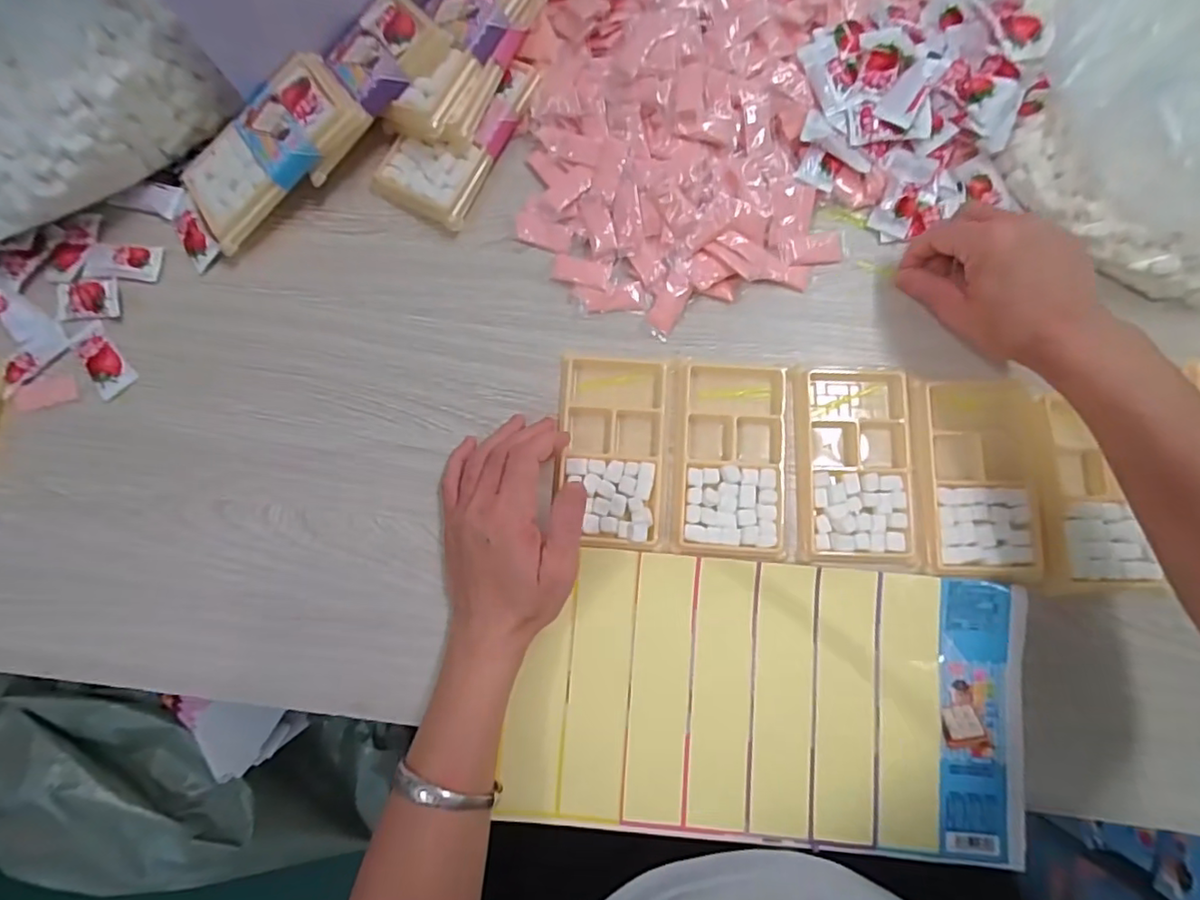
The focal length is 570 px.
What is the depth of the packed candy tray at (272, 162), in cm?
40.5
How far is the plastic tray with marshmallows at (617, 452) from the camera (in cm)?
39.5
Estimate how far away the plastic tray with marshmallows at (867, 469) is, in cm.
39.1
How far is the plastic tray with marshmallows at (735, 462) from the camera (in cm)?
39.3
